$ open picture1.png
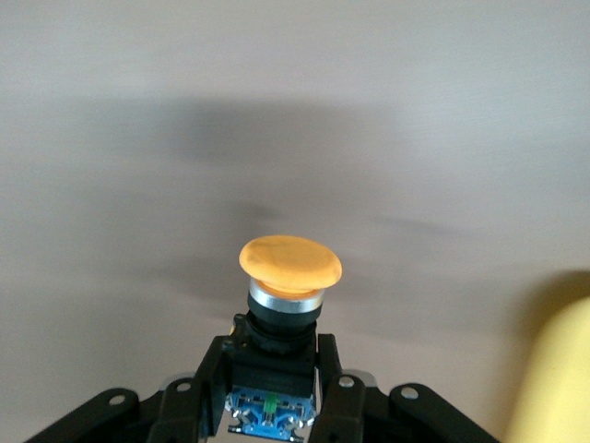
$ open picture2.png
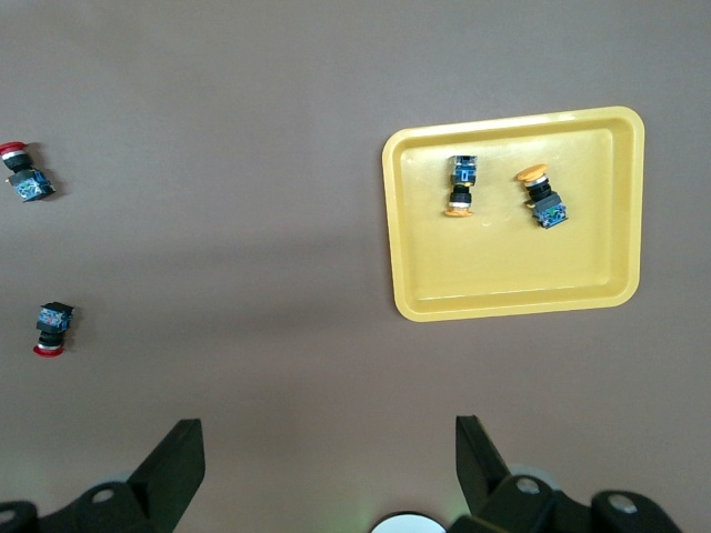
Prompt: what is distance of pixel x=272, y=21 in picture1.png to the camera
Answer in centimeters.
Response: 19.0 cm

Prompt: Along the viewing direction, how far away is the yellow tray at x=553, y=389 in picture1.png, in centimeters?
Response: 22.1 cm

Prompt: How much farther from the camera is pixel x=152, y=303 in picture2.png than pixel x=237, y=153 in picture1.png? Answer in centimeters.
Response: 44.2 cm

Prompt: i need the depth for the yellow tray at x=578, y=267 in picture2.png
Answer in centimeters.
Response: 60.6 cm

